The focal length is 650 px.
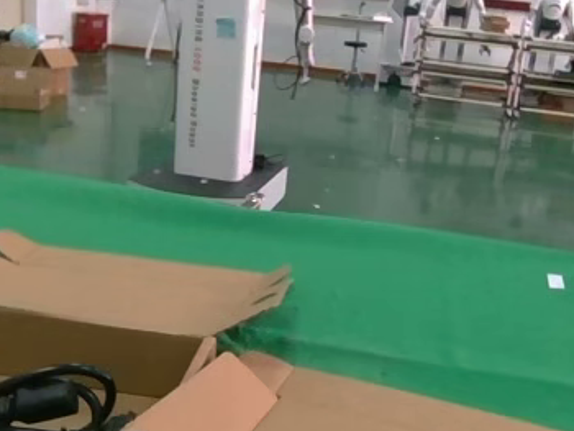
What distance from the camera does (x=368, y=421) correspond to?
43.0 cm

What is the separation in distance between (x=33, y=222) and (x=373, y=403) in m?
0.486

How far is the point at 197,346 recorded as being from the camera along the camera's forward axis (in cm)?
44.8

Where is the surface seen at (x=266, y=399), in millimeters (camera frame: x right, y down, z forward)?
(-13, 122, 436)

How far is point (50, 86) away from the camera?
496.5 cm

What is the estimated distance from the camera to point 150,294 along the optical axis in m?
0.573

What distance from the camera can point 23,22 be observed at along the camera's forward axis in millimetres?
6337

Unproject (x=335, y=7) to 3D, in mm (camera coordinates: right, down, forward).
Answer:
(498, -2138, 6483)

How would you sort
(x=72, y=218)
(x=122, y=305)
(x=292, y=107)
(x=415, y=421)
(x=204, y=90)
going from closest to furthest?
(x=415, y=421) → (x=122, y=305) → (x=72, y=218) → (x=204, y=90) → (x=292, y=107)

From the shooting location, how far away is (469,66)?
589.5 centimetres

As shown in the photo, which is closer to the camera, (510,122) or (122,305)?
(122,305)

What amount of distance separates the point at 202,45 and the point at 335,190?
4.185 feet

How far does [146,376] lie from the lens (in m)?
0.457

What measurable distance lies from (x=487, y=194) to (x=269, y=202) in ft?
4.896

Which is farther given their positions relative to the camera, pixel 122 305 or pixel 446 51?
pixel 446 51

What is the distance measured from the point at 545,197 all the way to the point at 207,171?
206.7 centimetres

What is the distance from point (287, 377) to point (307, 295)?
15.2 centimetres

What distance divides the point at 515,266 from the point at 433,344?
0.217m

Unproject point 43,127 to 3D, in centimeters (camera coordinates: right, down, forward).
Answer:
(-161.8, -59.3, 434.8)

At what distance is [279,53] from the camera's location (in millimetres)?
6284

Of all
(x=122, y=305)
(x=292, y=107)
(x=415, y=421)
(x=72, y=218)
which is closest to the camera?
(x=415, y=421)

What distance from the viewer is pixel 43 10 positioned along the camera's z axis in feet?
21.168
